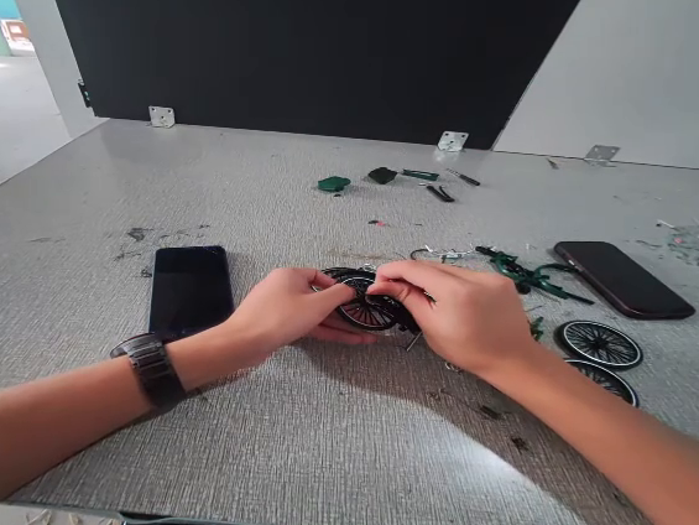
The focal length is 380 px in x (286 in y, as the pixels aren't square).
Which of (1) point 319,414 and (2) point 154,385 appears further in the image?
(1) point 319,414

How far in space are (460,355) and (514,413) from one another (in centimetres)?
8.5

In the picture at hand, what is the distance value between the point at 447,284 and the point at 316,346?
0.128 m

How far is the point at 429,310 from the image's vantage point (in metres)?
0.291

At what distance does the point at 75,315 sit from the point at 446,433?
32.8cm

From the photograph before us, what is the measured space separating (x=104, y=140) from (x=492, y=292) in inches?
29.65

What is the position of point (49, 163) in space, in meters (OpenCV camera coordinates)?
(-0.476, -0.209, 0.563)

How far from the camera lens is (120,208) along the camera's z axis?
46.5 cm

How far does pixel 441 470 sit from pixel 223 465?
0.143 m

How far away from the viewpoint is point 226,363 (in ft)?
0.760

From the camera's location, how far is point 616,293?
1.529ft

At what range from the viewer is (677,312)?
45.2 centimetres

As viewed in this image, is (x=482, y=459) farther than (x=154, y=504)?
Yes

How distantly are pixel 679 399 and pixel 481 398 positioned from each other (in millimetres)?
169

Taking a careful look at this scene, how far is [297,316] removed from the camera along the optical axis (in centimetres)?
25.8

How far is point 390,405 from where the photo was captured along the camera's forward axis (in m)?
0.282

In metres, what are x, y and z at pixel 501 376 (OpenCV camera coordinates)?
(0.099, 0.102, 0.267)

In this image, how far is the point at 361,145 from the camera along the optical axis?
77.1 cm

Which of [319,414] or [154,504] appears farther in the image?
[319,414]

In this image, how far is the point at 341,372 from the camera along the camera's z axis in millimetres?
299

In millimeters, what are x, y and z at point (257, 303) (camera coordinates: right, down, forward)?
(-66, 38, 262)
